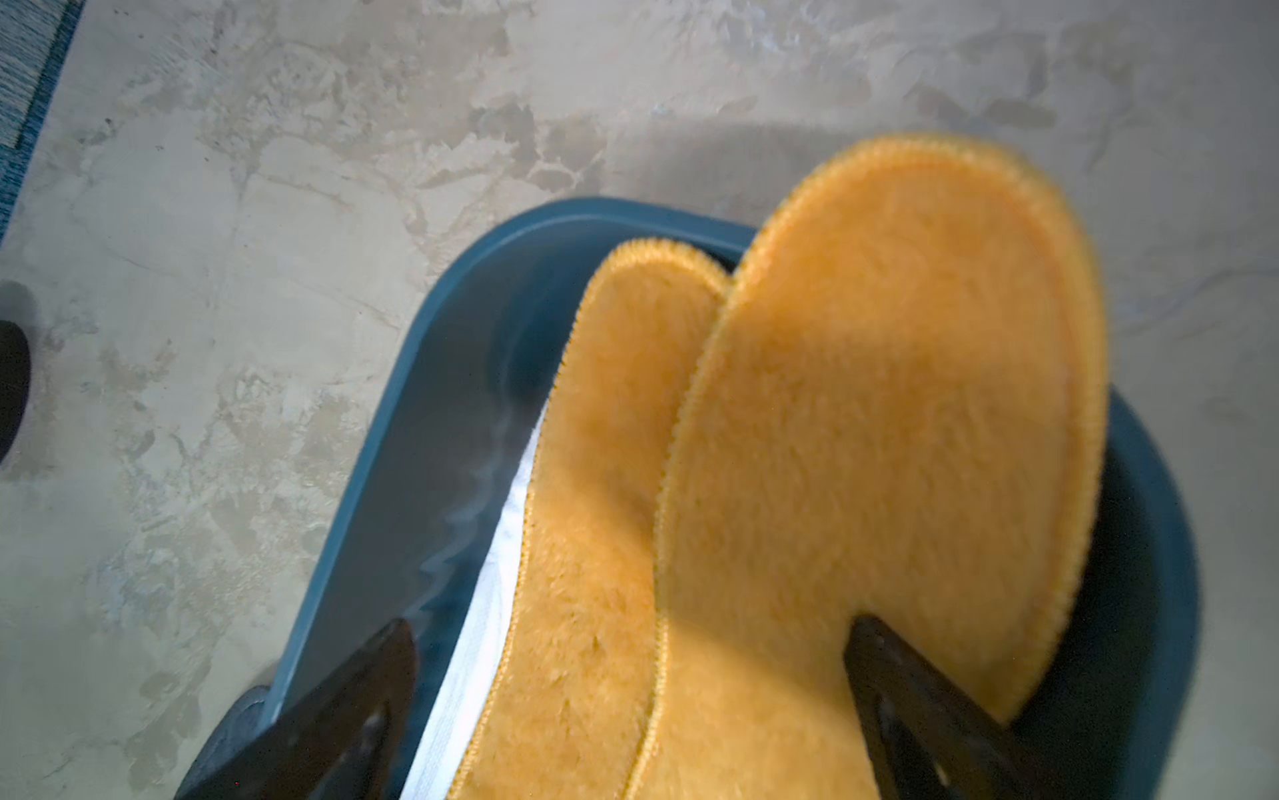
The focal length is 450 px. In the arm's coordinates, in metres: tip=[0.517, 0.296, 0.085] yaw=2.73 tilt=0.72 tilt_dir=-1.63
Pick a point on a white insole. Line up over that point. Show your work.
White insole: pixel (483, 608)
Going straight down, the gripper lands at: (657, 626)
Gap right in the picture ≈ -0.073 m
Gap up in the picture ≈ -0.007 m (as if seen from straight overhead; perspective puts the point's pixel above the landing spot)
Picture right, in the arm's axes = (cos(yaw), sin(yaw)) = (cos(2.73), sin(2.73)) = (-0.916, 0.400)
Picture up, in the arm's axes = (-sin(yaw), cos(yaw)) = (-0.400, -0.916)
Move = gap right * picture right + gap up * picture up = -0.073 * (-0.916, 0.400) + (-0.007) * (-0.400, -0.916) = (0.070, -0.023) m
Goal = tip + move = (0.517, 0.296) + (0.070, -0.023) = (0.587, 0.273) m
Distance to move = sqrt(0.070^2 + (-0.023)^2) = 0.074 m
Lined up already (within 0.02 m)? 0.074 >= 0.02, so no
